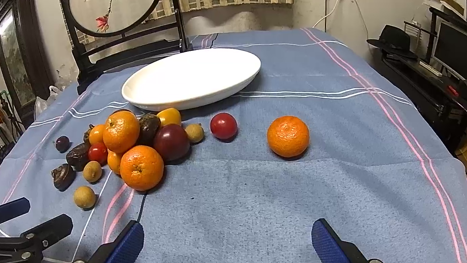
The lone mandarin is how far from the camera? Tell me briefly. It's roughly 0.196 meters from the lens.
Determine whether the red tomato is narrower than 0.05 meters. yes
Straight-line distance, the red tomato at pixel (223, 126) to the lone mandarin at pixel (288, 136)? Tell me briefly. About 0.074 meters apart.
